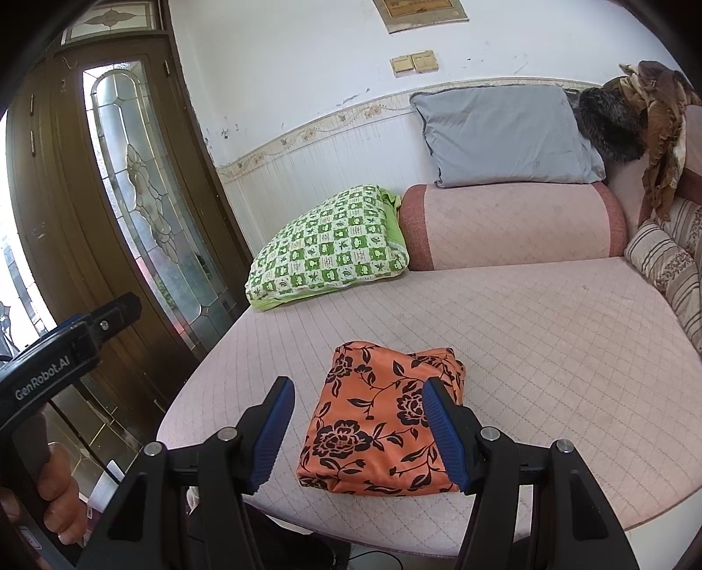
Which of these is closer to the viewer: point (471,290) or point (323,141)?
point (471,290)
please estimate depth for point (337,197)
In mm, please.
911
Camera distance of point (389,315), in mm?
658
which one is more distant point (544,200) or point (279,115)
point (279,115)
What's the distance from my viewpoint to point (296,301), in mm?
855
Please give distance of point (471,290) from point (544,200). In mm, please.
406
